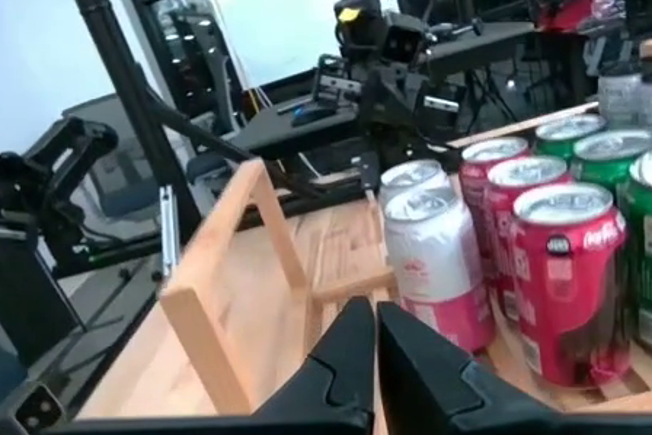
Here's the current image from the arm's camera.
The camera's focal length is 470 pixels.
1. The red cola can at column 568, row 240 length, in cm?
About 13.0 centimeters.
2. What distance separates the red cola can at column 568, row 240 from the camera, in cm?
About 25.8 centimeters.
